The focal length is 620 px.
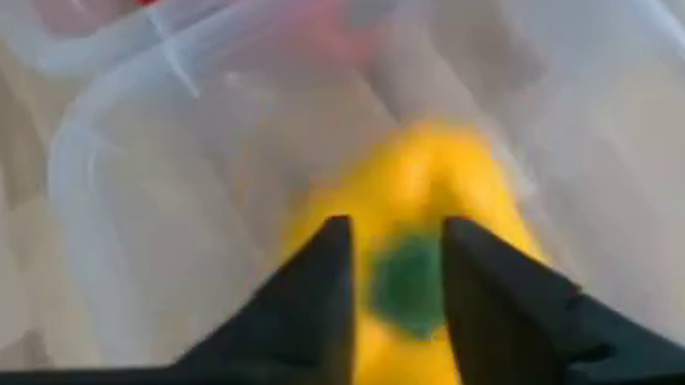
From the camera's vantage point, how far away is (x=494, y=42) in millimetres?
342

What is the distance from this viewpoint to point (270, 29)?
0.677 feet

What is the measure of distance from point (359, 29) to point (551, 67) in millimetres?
112

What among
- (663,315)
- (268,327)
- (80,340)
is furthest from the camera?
(80,340)

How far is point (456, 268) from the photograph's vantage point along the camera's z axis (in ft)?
0.312

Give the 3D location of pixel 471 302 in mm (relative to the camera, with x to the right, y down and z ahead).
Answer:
(18, 15, 89)

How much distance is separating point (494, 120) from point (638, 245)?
0.312 ft

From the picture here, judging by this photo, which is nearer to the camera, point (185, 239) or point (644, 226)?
point (644, 226)

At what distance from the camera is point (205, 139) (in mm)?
353

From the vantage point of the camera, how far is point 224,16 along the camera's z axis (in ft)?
0.648

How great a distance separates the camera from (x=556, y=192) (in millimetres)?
315

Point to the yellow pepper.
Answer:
[401, 272]

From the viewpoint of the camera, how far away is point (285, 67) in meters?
0.357

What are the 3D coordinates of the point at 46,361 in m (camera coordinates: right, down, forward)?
(-0.155, 0.088, 0.331)

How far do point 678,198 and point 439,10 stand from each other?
16.4cm

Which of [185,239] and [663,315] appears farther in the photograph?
[185,239]

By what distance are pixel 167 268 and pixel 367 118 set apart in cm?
13.5

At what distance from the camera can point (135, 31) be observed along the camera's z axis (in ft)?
0.659
